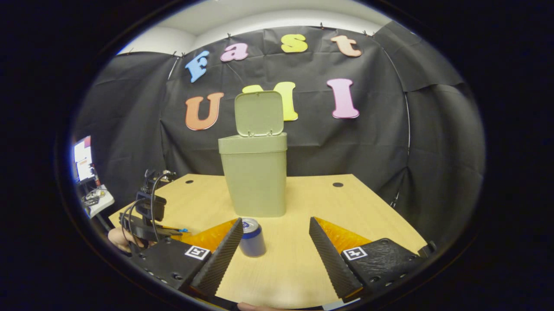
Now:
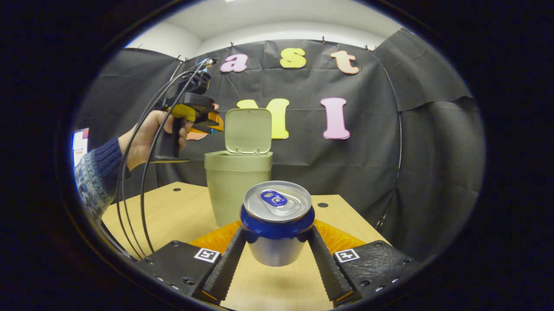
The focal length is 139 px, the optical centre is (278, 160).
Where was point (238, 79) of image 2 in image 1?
[240, 67]
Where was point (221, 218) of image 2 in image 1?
[239, 203]
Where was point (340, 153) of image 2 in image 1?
[351, 132]
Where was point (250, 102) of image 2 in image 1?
[256, 87]
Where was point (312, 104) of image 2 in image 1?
[319, 86]
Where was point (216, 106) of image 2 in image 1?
[221, 94]
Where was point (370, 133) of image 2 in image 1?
[378, 112]
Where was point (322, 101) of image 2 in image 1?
[328, 82]
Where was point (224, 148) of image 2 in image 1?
[236, 133]
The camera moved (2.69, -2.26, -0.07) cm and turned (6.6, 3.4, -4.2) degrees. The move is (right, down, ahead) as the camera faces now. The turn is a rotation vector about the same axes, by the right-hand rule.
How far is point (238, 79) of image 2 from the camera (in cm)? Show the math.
Same point in image 1: (240, 67)
Lens distortion: too large to triangulate
Estimated depth ≈ 82.4 cm
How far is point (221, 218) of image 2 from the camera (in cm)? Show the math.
Same point in image 1: (239, 203)
Lens distortion: too large to triangulate
Estimated depth ≈ 40.6 cm
